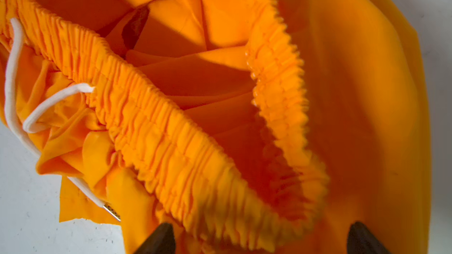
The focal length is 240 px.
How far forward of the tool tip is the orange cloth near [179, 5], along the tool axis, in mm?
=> Approx. 132 millimeters.
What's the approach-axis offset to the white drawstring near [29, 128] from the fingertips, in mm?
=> 60 millimeters along the approach axis.
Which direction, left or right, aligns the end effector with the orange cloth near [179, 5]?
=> From what I can see, left.
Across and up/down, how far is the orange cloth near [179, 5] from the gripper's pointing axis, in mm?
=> It's 59 millimeters to the left and 61 millimeters up.
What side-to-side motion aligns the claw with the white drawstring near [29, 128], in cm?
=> 13.5 centimeters to the left, roughly.
